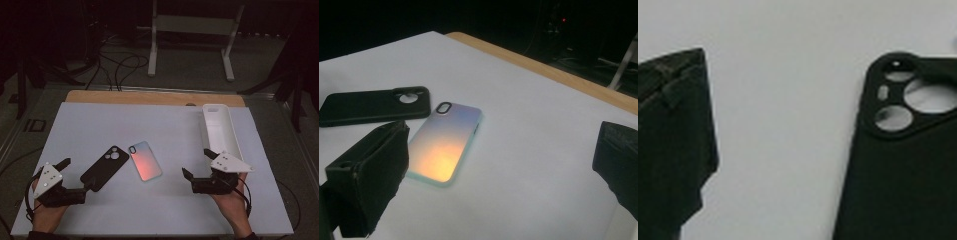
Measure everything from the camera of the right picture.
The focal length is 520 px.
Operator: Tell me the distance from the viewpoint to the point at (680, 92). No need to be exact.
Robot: 9 centimeters
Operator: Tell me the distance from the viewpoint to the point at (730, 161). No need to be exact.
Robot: 25 centimeters
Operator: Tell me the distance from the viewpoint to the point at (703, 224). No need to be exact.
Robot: 23 centimeters
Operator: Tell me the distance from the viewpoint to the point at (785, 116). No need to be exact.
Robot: 27 centimeters
